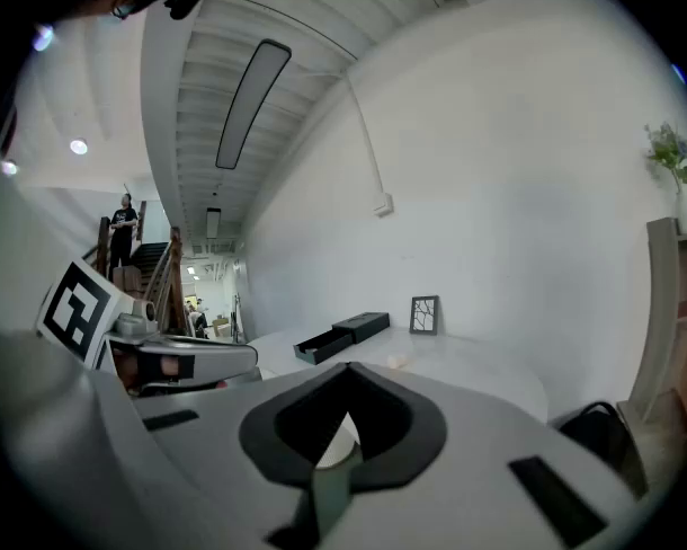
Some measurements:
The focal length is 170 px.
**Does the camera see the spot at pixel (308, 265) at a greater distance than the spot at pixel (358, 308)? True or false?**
true

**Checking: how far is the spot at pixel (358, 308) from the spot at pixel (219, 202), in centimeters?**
about 285 cm

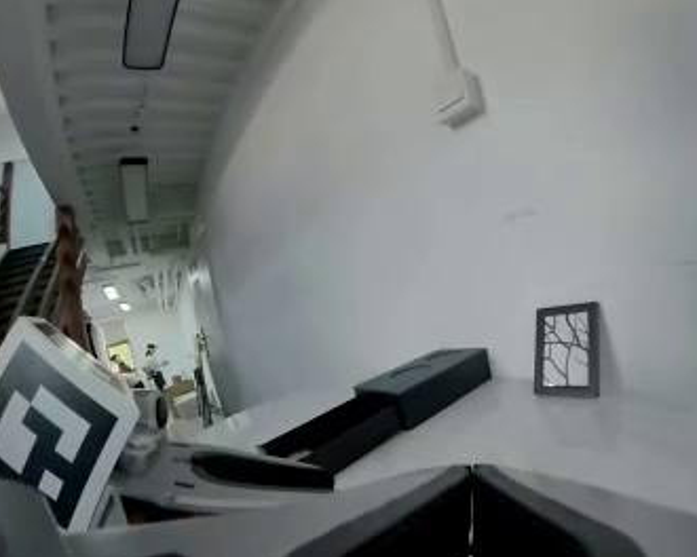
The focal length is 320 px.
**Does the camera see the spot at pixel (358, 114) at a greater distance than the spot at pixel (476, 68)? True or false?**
true

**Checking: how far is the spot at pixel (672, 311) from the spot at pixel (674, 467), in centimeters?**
about 25 cm

